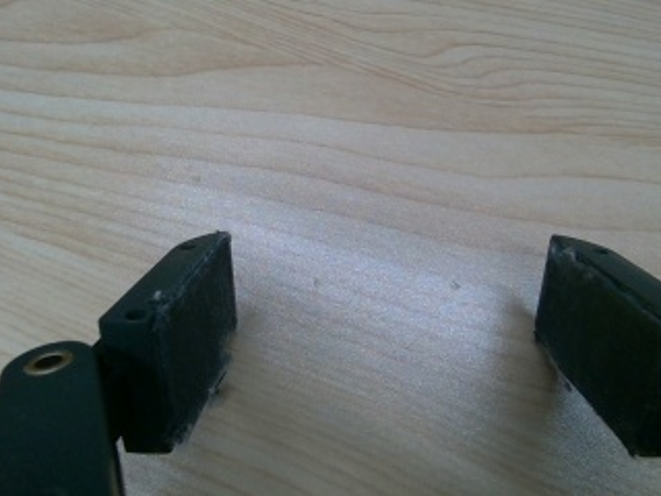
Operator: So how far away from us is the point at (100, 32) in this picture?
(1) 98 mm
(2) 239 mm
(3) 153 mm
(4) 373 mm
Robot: 3
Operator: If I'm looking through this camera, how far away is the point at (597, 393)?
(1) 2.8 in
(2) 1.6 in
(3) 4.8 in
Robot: 1
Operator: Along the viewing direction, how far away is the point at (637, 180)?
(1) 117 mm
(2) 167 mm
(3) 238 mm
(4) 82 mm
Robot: 1
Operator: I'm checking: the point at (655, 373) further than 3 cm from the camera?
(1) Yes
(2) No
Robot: 1
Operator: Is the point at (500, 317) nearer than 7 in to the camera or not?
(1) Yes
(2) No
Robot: 1
